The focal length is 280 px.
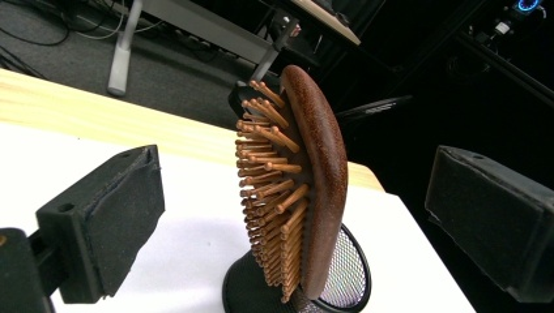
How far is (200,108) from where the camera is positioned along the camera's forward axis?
153.0 centimetres

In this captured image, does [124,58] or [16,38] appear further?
[124,58]

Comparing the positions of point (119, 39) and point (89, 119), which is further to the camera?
point (119, 39)

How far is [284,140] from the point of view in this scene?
0.348 ft

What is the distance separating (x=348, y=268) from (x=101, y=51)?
5.158 feet

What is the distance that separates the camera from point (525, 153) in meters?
0.995

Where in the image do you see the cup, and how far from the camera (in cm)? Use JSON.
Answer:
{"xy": [346, 279], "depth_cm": 24.1}

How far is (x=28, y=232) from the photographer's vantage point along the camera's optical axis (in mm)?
200

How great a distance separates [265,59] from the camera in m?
1.681

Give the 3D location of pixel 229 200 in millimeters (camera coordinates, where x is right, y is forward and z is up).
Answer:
(-56, 334, -51)

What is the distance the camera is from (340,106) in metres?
1.441

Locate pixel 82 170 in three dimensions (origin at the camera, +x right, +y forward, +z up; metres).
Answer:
(-0.174, 0.253, -0.012)

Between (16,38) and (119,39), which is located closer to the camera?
(16,38)

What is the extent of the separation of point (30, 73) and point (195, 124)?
1.063 metres

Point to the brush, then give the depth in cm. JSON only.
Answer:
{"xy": [316, 176], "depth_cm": 9.7}

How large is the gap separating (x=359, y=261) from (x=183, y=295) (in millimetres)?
150

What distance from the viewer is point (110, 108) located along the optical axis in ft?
1.130

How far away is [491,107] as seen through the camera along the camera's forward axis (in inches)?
42.29

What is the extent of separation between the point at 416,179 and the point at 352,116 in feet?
2.192
